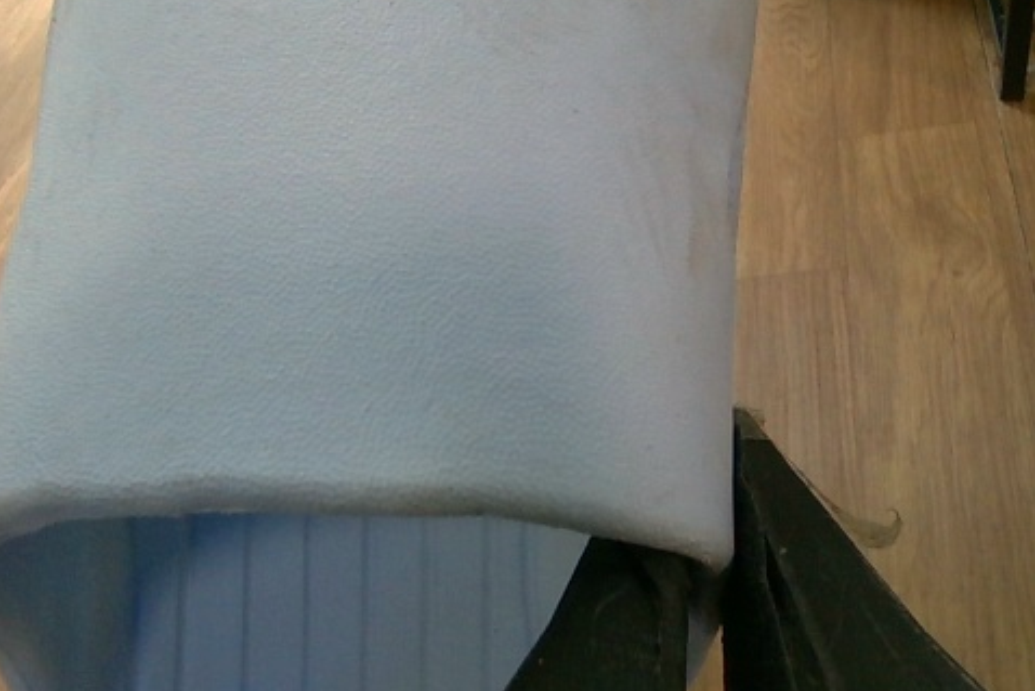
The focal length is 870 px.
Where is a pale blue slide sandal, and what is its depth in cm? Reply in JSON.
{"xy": [397, 200], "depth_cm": 7.3}
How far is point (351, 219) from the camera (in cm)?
7.2
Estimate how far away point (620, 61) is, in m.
0.085
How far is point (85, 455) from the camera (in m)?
0.067
